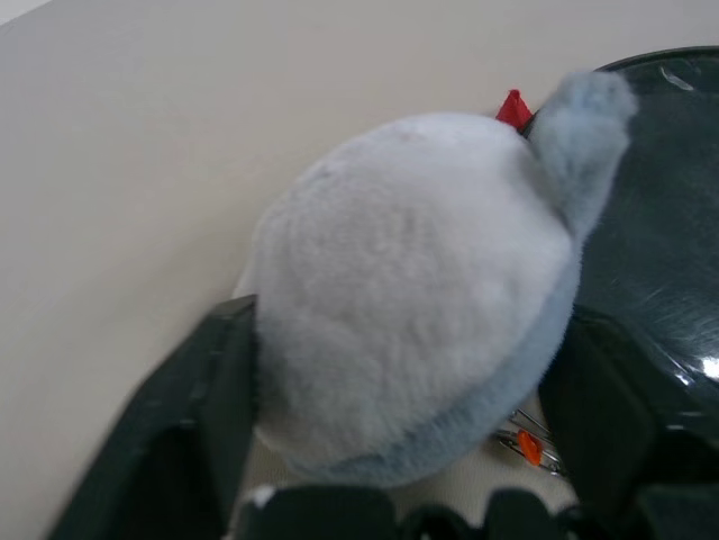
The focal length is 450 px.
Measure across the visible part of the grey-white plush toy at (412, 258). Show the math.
Actual size: about 6.3 cm
Edge pixels: (270, 209), (569, 314)
Apparent size = sqrt((569 - 270)^2 + (314 - 209)^2) = 317 px
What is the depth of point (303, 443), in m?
0.081
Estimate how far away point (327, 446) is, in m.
0.078
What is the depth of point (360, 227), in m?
0.078
